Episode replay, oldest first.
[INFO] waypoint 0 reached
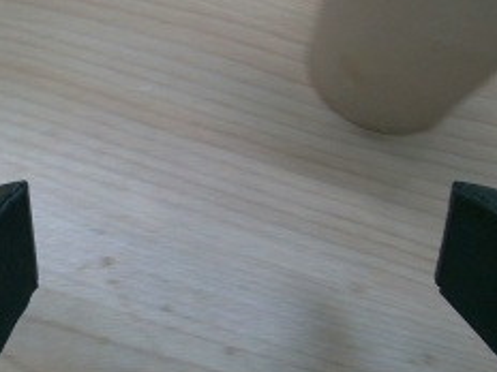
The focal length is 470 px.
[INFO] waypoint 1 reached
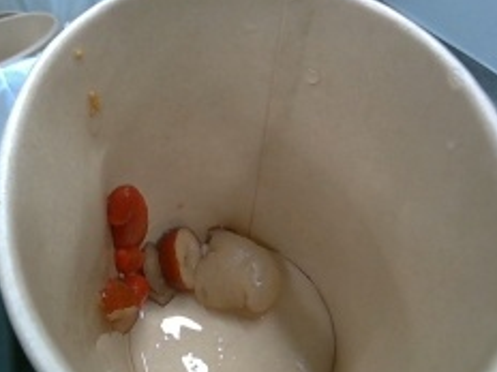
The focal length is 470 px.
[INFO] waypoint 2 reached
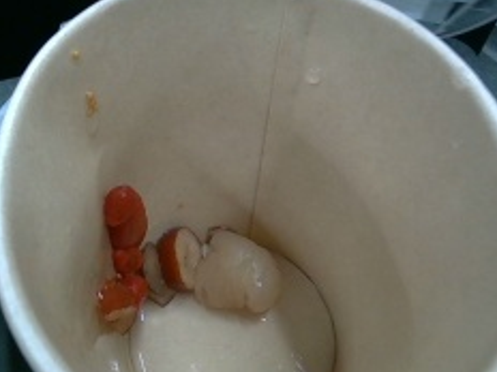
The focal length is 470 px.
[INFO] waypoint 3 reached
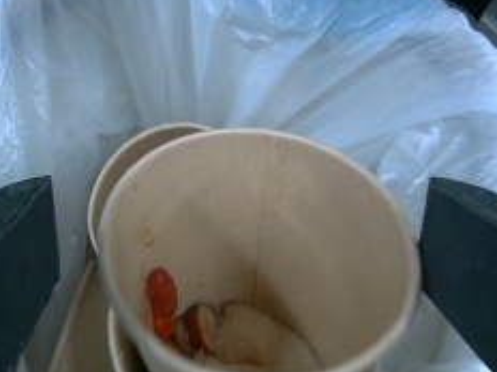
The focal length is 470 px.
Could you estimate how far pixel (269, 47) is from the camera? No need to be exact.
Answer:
0.20 metres
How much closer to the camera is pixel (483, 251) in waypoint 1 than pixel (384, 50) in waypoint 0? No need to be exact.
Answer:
0.05 metres
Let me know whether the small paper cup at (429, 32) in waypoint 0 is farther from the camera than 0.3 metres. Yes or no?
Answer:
no
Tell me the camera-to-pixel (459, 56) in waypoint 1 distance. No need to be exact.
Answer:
1.61 metres
